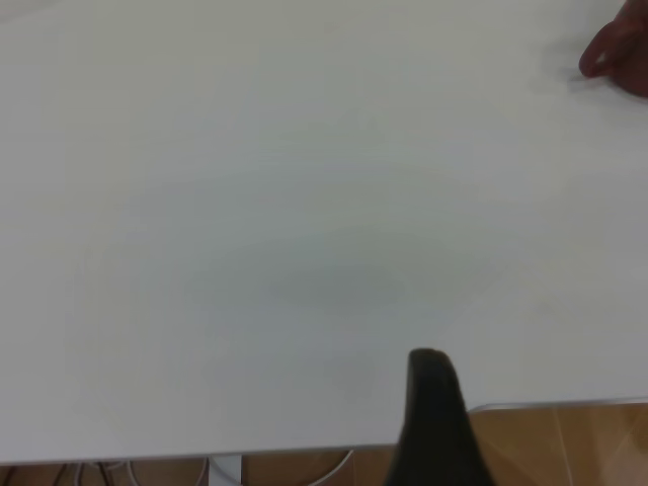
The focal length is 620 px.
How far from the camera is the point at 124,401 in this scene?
44.2 cm

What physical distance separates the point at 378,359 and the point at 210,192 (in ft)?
0.652

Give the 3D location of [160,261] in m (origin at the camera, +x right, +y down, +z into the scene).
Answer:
(-0.134, 0.009, 0.491)

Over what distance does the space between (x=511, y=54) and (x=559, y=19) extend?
0.214 feet

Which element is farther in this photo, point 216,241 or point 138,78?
point 138,78

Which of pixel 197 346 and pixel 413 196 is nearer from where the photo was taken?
pixel 197 346

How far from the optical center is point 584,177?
51.8 cm

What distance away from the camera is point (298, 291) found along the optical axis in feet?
1.564

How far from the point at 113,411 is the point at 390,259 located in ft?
0.756

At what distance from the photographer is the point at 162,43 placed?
1.949ft

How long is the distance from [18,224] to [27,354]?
4.52 inches

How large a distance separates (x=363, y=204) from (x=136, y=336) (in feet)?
0.675

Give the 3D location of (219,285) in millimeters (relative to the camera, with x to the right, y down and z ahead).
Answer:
(-87, 27, 480)

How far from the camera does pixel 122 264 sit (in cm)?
49.0

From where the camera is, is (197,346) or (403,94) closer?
(197,346)

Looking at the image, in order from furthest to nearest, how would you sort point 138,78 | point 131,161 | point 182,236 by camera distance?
point 138,78
point 131,161
point 182,236

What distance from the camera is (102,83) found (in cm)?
57.4

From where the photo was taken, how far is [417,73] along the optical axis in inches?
22.51

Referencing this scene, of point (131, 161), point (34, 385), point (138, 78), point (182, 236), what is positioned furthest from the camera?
point (138, 78)

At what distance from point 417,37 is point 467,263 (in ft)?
0.783

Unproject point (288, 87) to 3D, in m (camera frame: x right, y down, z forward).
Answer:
(-0.039, -0.149, 0.568)

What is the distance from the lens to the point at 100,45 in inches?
23.41

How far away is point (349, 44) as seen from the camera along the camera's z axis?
589 mm
